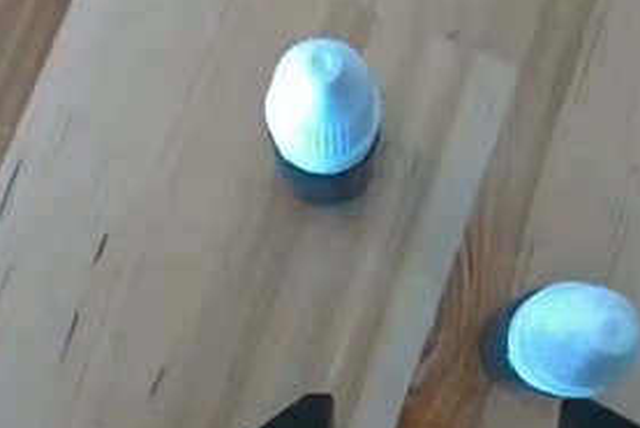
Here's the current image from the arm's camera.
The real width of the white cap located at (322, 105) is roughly 17 mm.
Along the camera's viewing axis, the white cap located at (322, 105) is 107 mm out.
